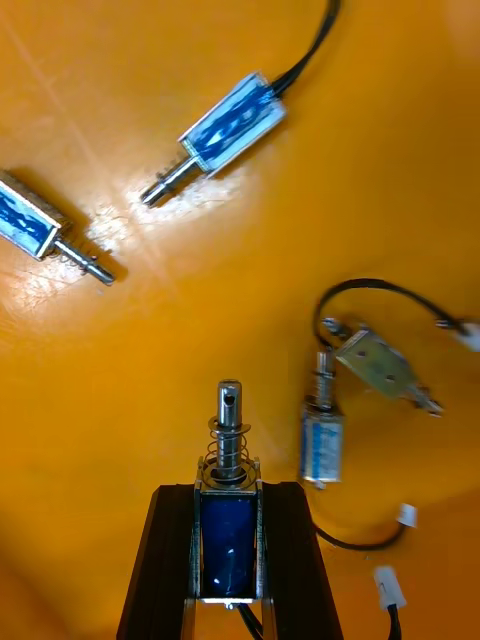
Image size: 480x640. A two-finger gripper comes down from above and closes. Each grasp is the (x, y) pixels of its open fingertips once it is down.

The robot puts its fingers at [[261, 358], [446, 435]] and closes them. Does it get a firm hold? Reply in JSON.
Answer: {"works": false, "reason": "slips"}

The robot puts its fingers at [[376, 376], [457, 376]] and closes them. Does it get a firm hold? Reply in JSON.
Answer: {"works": false, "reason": "finger_hits_object"}

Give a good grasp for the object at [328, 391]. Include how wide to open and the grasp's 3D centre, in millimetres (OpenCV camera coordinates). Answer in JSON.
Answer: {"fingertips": [[252, 386], [441, 413]], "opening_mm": 75, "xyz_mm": [45, 35, 153]}

